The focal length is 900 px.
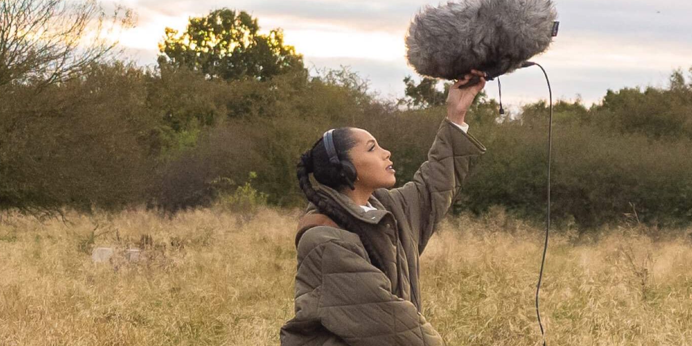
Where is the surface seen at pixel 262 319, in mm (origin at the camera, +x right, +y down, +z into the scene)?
(-757, 1317, 8165)

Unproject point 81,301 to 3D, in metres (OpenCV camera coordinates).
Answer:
(-2.65, 1.29, 9.18)

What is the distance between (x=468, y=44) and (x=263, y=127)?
26.4m

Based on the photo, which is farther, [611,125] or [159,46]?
[159,46]

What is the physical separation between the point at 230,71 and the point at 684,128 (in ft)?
104

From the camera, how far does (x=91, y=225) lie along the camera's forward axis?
73.9 feet

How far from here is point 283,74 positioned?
42.2m

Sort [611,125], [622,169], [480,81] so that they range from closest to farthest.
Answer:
[480,81]
[622,169]
[611,125]

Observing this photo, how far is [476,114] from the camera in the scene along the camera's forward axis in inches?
1052

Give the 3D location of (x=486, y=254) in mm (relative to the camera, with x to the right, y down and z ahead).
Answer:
(1880, 1093, 11980)

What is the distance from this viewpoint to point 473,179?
24093 millimetres

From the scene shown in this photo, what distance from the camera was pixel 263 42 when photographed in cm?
5226

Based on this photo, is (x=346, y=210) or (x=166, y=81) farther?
(x=166, y=81)

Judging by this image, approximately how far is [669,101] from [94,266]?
20208 millimetres

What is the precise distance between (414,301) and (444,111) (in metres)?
25.4

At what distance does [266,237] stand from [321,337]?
14.3m

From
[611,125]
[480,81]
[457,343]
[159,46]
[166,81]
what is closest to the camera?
[480,81]

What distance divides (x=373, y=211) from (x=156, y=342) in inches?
182

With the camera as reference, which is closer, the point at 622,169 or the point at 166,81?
the point at 622,169

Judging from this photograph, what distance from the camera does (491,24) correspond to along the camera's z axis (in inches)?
126

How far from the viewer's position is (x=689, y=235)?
65.0 feet

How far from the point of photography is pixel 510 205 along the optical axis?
24.0 metres

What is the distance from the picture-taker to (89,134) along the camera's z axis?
17878mm
